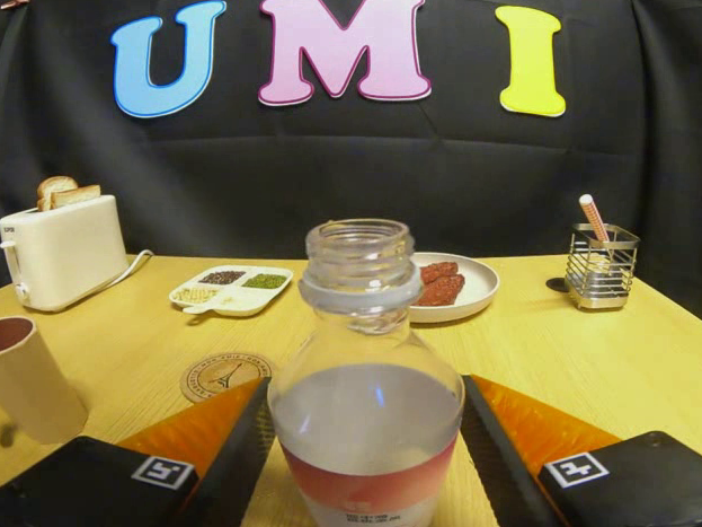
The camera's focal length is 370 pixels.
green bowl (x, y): not in this picture
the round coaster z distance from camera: 12 in
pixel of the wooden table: column 658, row 376
